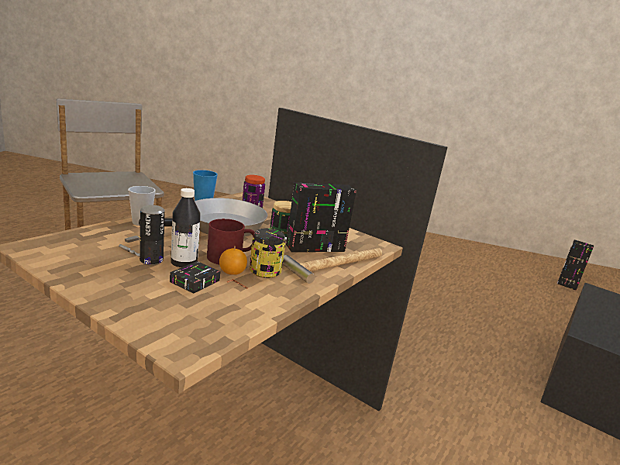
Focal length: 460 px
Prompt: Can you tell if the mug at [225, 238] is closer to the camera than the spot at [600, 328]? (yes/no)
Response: yes

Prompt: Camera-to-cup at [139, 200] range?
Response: 1.2m

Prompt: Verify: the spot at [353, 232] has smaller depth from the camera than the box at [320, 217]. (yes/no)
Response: no

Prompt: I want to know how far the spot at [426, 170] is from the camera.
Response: 1.5m

